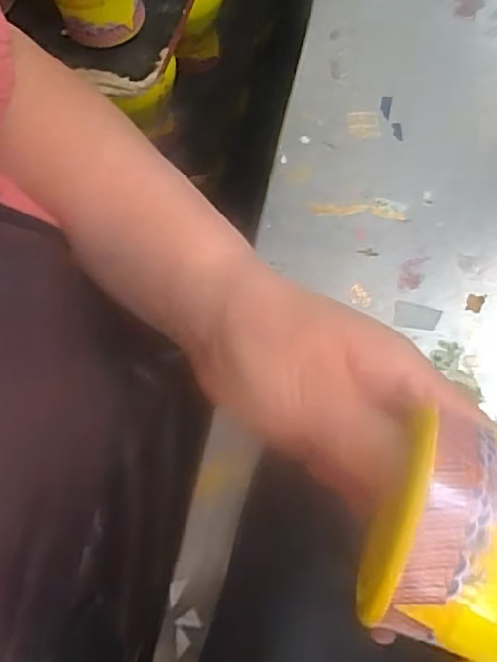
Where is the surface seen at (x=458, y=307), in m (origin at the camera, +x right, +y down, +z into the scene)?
(0.133, -0.018, 0.389)

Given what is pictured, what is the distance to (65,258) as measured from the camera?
1.014ft

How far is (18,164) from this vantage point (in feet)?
1.04

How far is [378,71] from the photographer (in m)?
0.43

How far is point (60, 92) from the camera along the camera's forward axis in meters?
0.34

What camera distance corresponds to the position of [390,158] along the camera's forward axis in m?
0.41

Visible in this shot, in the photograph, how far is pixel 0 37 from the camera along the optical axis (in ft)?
0.96

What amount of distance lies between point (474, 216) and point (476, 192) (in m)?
0.02

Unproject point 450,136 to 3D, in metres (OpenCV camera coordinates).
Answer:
(0.145, -0.140, 0.413)

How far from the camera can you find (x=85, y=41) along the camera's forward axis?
0.53 metres

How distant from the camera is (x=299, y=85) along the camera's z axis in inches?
16.97

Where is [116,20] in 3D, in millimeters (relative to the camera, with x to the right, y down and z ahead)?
(-115, -269, 507)

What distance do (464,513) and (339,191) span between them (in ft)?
0.85

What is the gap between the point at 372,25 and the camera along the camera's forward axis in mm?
441
